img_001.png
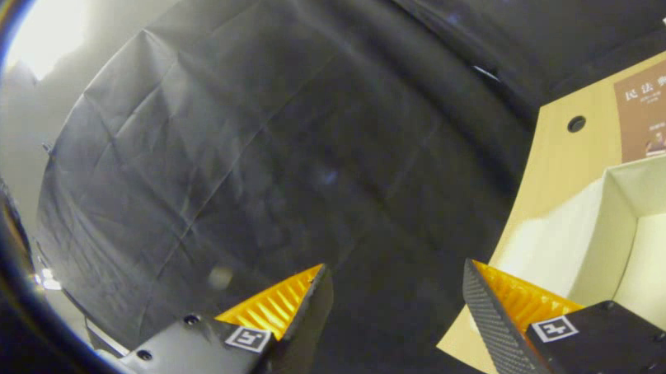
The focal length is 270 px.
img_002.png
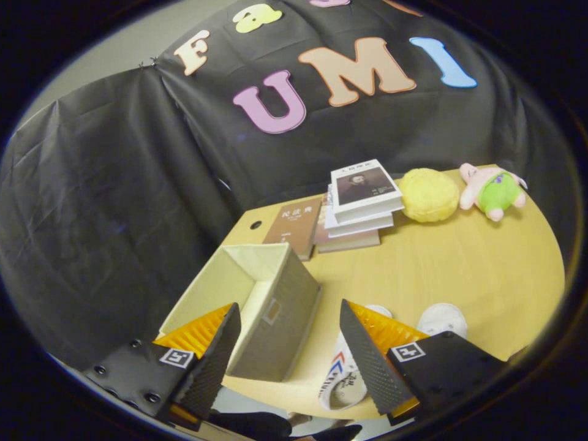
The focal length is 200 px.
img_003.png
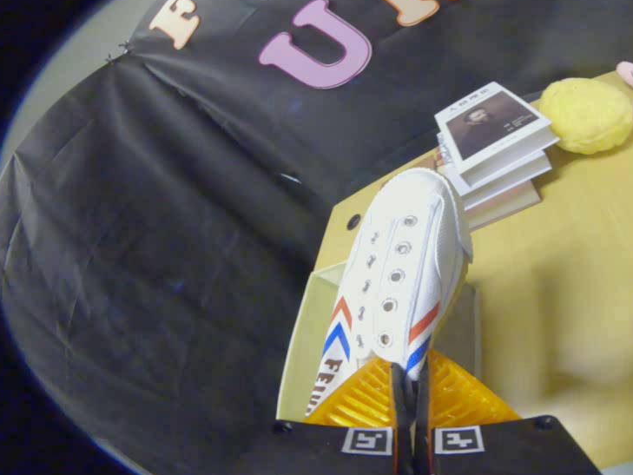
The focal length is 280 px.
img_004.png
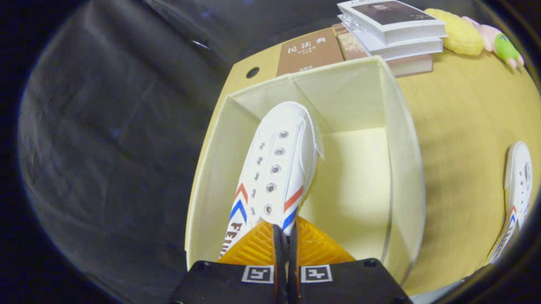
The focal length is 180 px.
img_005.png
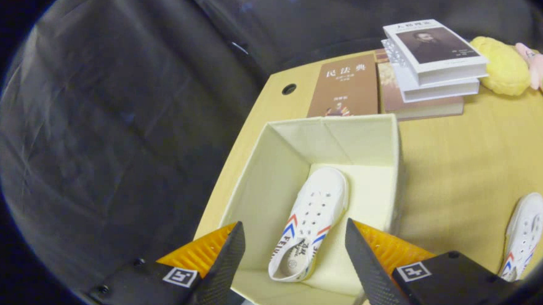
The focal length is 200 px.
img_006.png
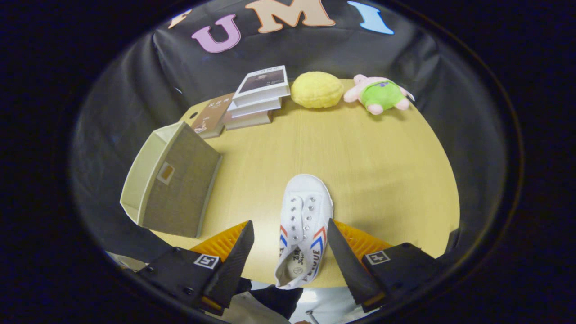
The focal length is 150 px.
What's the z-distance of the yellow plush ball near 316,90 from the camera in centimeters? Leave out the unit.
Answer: 35.3
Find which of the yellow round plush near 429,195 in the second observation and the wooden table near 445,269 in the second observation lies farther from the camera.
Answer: yellow round plush
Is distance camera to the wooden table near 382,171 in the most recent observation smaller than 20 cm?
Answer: no
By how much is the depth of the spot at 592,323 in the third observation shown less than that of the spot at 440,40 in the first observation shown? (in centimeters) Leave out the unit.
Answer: 53.2
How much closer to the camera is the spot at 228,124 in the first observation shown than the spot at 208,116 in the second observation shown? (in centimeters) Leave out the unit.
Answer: 14.9
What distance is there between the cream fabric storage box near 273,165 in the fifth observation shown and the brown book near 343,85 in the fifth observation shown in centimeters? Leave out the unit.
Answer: 30.6
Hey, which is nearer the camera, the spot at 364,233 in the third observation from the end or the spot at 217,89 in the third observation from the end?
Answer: spot at 364,233 in the third observation from the end
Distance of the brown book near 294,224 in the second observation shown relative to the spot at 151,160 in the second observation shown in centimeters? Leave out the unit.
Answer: 78.4
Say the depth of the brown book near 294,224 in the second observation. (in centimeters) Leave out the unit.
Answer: 63.7
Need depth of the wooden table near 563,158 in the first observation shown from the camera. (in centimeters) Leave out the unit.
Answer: 45.6
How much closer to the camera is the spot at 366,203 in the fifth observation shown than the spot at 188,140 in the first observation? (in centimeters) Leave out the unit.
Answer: 41.0
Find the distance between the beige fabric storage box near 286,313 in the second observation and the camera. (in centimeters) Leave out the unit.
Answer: 29.3
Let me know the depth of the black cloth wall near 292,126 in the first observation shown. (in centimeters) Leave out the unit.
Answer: 71.7
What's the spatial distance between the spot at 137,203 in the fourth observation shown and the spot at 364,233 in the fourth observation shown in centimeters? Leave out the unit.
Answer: 69.2
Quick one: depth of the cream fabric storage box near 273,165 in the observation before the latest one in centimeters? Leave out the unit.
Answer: 32.3
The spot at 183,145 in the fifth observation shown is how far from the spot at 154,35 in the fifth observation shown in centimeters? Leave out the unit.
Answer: 54.3
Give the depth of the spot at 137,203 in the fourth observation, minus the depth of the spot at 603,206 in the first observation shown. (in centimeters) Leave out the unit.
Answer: 32.0
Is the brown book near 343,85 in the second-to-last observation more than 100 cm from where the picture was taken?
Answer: no
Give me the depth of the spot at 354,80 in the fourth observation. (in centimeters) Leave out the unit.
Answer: 15.3
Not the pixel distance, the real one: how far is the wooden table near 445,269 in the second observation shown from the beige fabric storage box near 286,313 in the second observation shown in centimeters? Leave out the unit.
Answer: 32.9
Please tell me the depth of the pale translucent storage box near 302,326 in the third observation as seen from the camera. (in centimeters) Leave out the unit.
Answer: 39.2
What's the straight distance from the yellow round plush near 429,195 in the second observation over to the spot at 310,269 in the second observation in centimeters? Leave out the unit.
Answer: 36.1
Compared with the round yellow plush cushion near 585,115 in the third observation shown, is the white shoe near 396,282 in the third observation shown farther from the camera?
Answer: no
